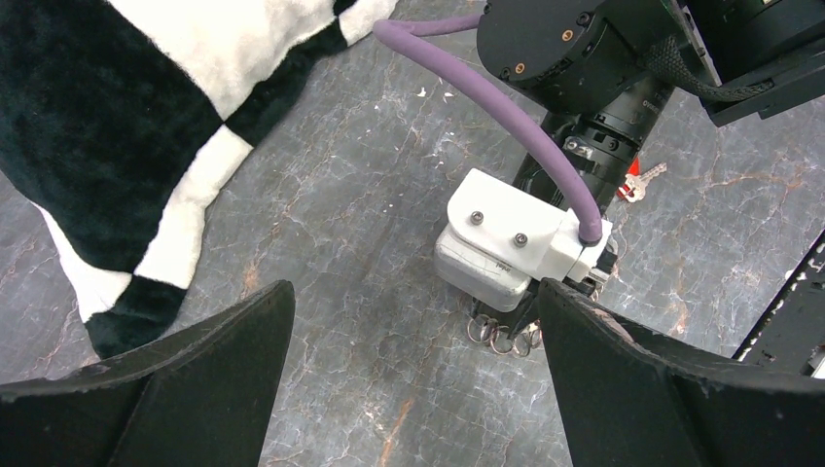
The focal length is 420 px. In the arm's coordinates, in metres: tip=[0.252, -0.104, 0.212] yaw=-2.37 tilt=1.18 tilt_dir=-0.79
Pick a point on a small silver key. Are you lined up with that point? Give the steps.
Small silver key: pixel (637, 182)
Spot straight below the gripper: (426, 331)
Gap right in the image ≈ 0.192 m
Gap up in the image ≈ 0.129 m
Image right, in the arm's axes = (cos(yaw), sin(yaw)) = (cos(-2.37), sin(-2.37)) = (-0.717, -0.697)
Image up, in the arm's axes = (-sin(yaw), cos(yaw)) = (0.697, -0.717)
Move = gap right × image right + gap up × image up = 0.192 × (-0.717, -0.697) + 0.129 × (0.697, -0.717) = (-0.048, -0.226) m
Target = tip + move = (0.252, -0.104) + (-0.048, -0.226) = (0.204, -0.330) m
Length of the move = √((-0.048)² + (-0.226)²) = 0.231 m
Lined up (within 0.02 m)? 0.231 ≥ 0.02, so no
